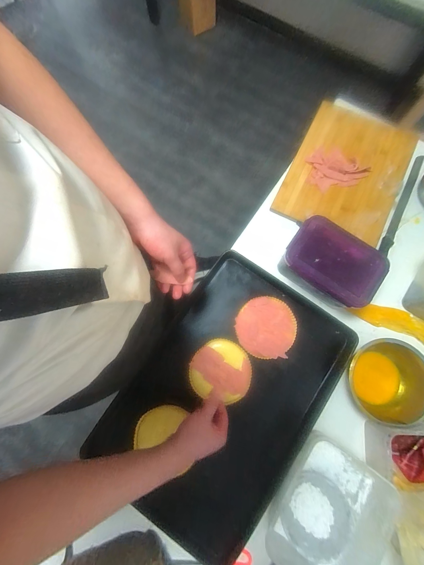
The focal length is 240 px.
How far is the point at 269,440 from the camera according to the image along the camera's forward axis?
0.56 meters

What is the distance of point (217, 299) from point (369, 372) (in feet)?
1.33

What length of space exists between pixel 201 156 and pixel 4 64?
1.66 metres

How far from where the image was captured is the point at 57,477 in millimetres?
319

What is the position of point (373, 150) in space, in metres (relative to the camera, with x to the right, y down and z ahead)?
(0.470, -0.383, 0.700)

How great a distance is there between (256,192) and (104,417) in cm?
152.6

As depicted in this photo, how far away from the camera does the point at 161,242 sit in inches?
15.42

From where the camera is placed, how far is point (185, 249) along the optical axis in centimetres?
43.4

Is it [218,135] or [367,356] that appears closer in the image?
[367,356]

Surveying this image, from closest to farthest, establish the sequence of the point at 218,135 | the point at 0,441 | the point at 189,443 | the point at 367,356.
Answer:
the point at 189,443 → the point at 367,356 → the point at 0,441 → the point at 218,135

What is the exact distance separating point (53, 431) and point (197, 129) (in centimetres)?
219.1

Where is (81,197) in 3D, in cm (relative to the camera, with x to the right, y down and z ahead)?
(-14.3, -9.4, 26.4)

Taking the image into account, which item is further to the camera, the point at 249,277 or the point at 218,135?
the point at 218,135

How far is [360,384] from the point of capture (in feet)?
1.92

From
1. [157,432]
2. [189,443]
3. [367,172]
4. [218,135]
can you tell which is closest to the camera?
[189,443]

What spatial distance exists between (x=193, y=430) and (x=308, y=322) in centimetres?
38.1

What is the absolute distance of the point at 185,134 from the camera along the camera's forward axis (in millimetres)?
1798

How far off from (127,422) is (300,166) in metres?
0.80

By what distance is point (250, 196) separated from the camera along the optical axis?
5.357ft

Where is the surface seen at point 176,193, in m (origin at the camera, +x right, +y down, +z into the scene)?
(-0.247, -0.627, 1.691)

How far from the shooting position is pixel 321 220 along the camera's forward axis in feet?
1.85

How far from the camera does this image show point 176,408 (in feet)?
1.84
